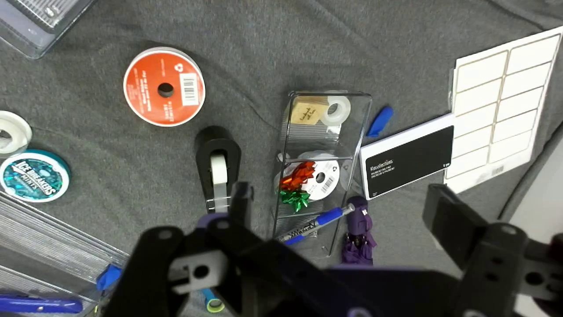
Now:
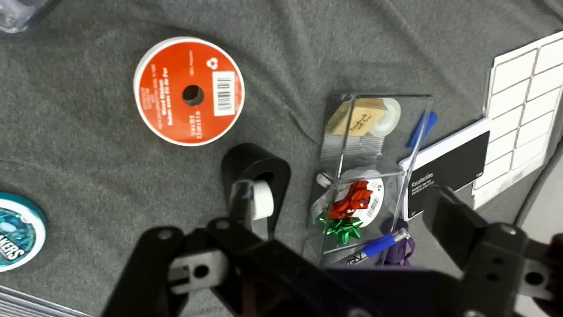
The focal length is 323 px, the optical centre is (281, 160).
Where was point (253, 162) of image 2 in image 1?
[208, 140]
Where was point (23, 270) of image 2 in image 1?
[57, 203]
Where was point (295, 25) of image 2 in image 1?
[250, 36]
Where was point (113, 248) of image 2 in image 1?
[116, 195]
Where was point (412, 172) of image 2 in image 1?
[368, 158]
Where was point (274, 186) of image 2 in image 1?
[229, 161]
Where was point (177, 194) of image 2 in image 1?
[162, 160]
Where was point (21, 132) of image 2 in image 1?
[52, 111]
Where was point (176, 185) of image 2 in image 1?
[161, 154]
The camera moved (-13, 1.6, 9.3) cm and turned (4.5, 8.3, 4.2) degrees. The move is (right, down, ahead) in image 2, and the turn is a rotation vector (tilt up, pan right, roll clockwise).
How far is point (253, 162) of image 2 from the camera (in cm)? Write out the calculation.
Same point in image 1: (208, 140)
Lens distortion: small
With the camera's turn undone = (208, 140) rotated by (-4.5, -8.3, -4.2) degrees = (157, 172)
Disparity in x = 157 − 253 = -96 px
Pixels from centre = 157 − 281 = -124 px
Depth = (focal length × move right − pixels from centre × move ahead) ÷ disparity = (323 × (-13) − (-124) × 9.3) ÷ (-96) = (-4199 − (-1153.2)) ÷ (-96) = -3045.8 ÷ (-96) = 31.7 cm
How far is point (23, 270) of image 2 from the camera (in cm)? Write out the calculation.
Same point in image 1: (57, 203)
Lens distortion: small
With the camera's turn undone = (57, 203) rotated by (-4.5, -8.3, -4.2) degrees = (-20, 257)
Disparity in x = -20 − 23 = -43 px
Pixels from centre = -20 − 281 = -301 px
Depth = (focal length × move right − pixels from centre × move ahead) ÷ disparity = (323 × (-13) − (-301) × 9.3) ÷ (-43) = (-4199 − (-2799.3)) ÷ (-43) = -1399.7 ÷ (-43) = 32.6 cm
